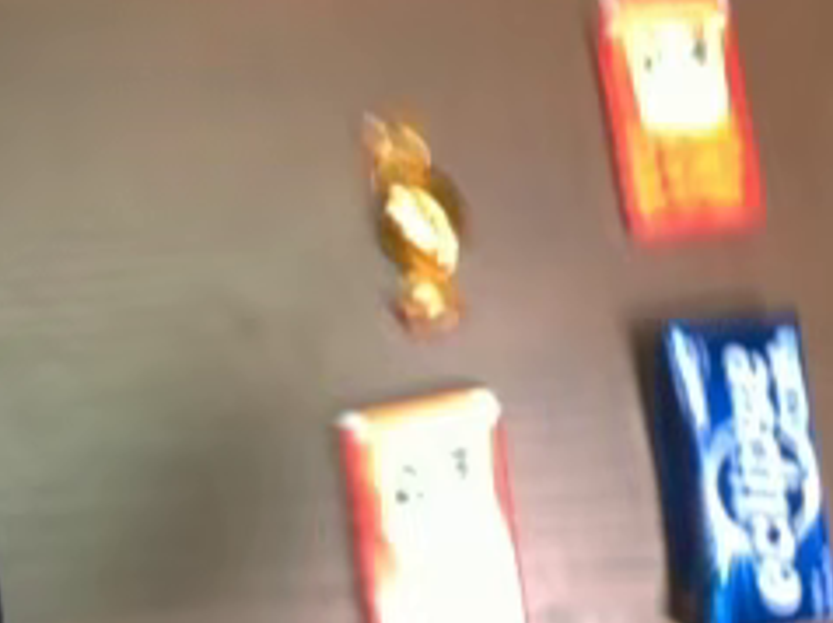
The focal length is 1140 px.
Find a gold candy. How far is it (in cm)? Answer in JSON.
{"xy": [414, 197], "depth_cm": 30.5}
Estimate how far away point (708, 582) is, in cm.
29.0
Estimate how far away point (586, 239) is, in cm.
31.5
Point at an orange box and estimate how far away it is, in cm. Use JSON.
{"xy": [670, 64], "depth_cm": 33.0}
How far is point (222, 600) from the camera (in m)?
0.271
